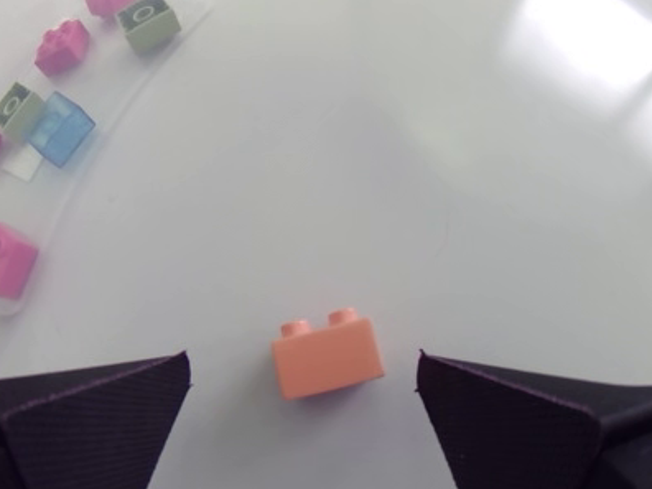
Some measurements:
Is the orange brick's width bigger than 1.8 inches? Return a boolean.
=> False
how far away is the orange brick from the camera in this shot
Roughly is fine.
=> 4 inches.
